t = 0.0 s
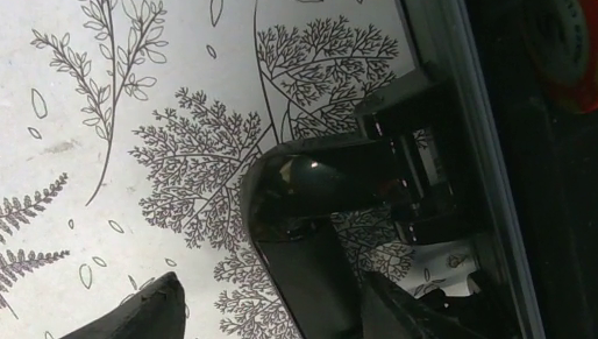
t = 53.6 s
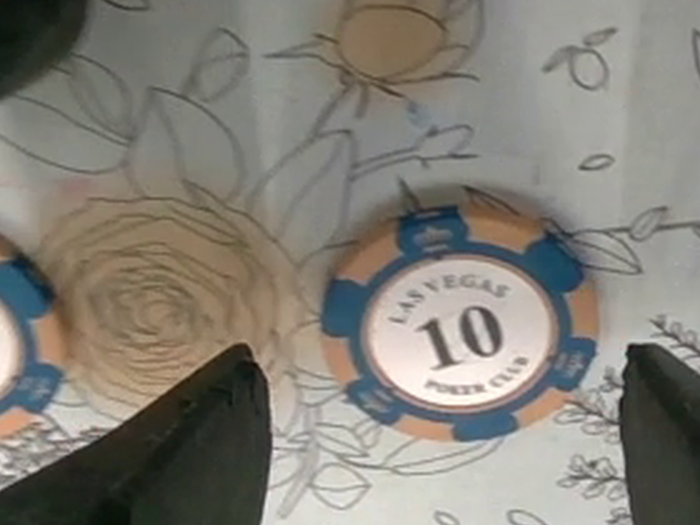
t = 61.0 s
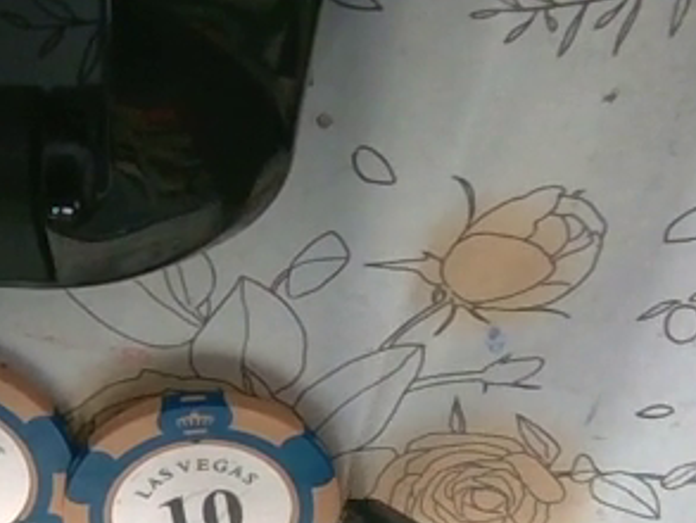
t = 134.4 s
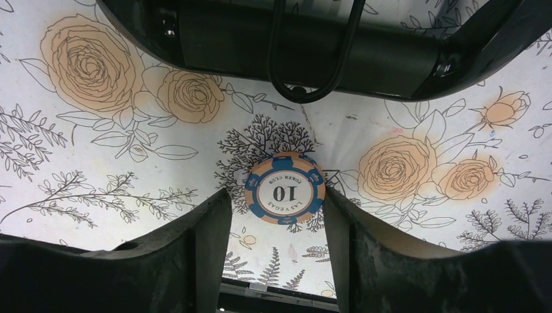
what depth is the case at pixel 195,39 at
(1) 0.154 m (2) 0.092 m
2

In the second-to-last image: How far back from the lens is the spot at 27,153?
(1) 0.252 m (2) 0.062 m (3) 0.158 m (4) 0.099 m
4

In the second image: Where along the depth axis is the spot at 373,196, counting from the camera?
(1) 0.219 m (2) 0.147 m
2

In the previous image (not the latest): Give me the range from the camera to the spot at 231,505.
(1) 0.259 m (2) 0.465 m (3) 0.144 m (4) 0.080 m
3

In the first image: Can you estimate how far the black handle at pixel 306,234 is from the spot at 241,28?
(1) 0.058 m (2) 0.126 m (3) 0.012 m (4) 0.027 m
1

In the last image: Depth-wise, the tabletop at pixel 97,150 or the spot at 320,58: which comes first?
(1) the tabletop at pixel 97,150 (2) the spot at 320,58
2

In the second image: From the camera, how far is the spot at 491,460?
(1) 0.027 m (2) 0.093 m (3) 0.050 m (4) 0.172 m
4

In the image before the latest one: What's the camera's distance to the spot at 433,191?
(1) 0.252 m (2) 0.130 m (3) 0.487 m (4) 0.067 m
2

